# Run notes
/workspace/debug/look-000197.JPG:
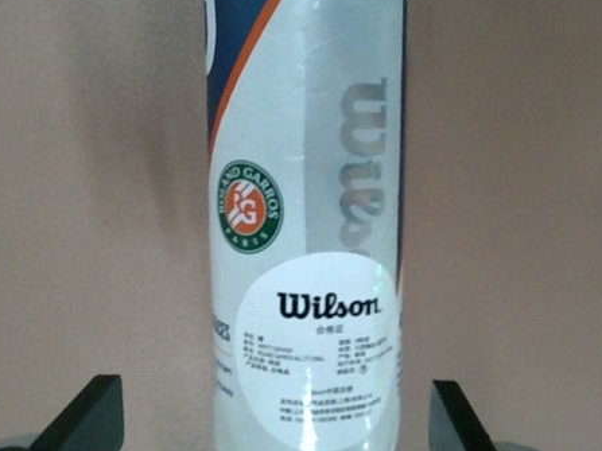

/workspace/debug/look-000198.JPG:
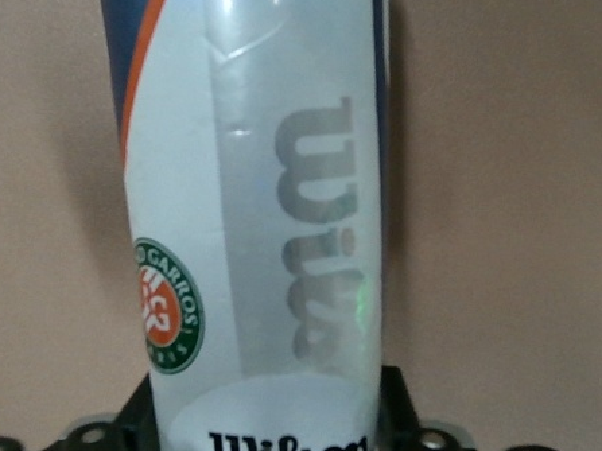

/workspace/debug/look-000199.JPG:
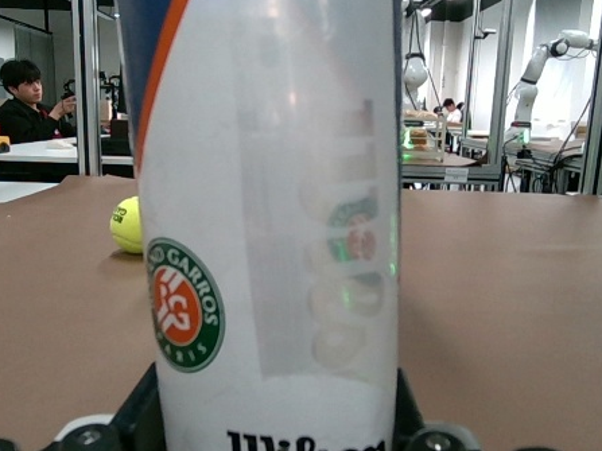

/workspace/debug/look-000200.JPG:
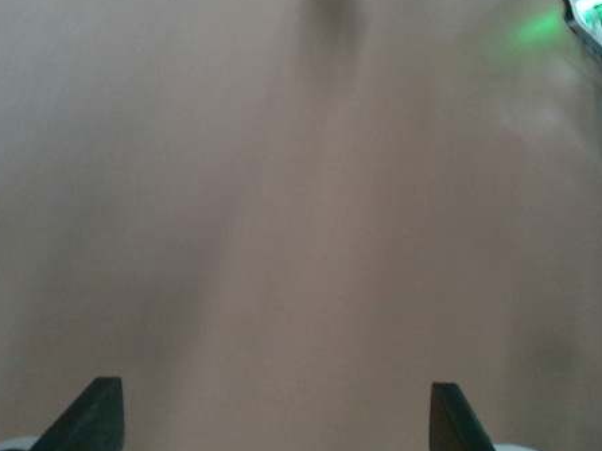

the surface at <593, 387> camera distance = 0.746 metres.
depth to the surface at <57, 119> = 0.367 metres.
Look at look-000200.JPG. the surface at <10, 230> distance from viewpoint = 0.338 metres.
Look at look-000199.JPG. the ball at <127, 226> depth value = 0.566 metres.
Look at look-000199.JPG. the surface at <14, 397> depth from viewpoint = 0.313 metres.
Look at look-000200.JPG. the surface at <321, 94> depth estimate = 0.526 metres.
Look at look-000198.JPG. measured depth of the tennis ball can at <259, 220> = 0.104 metres.
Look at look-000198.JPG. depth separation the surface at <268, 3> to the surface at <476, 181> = 0.078 metres.
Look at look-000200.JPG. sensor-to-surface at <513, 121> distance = 0.747 metres.
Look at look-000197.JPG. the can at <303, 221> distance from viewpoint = 0.165 metres.
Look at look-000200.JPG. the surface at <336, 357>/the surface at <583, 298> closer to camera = The surface at <336, 357>.
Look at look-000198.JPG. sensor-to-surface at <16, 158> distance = 0.178 metres.
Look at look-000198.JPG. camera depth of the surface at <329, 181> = 0.105 metres.
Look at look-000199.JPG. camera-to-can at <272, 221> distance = 0.108 metres.
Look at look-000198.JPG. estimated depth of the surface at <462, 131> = 0.174 metres.
